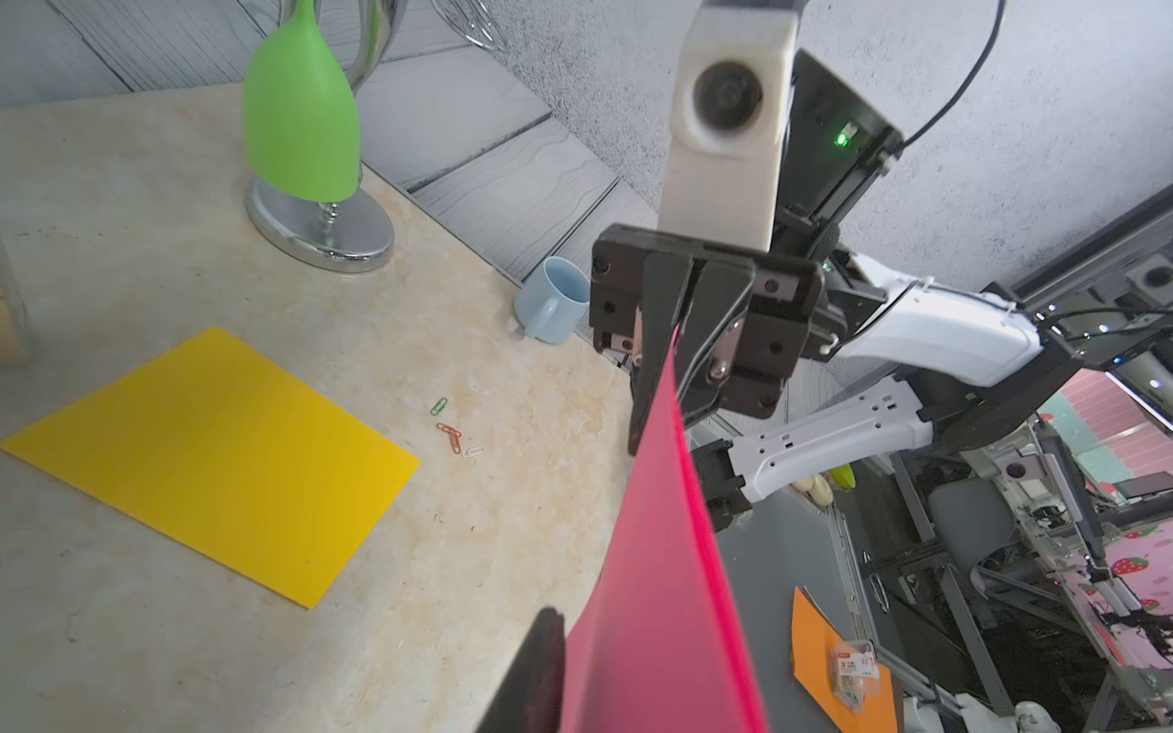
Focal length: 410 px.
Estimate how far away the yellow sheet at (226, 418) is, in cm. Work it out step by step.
Physical span ≈ 15.2 cm
Edges: (166, 535), (260, 355)
Span in pixels = √((260 - 166)² + (535 - 355)²) = 203 px
Distance = focal length × physical span / span in pixels = 410 × 15.2 / 203 = 30.7 cm
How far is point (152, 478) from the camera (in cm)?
28.8
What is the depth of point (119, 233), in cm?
35.8
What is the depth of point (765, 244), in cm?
16.9
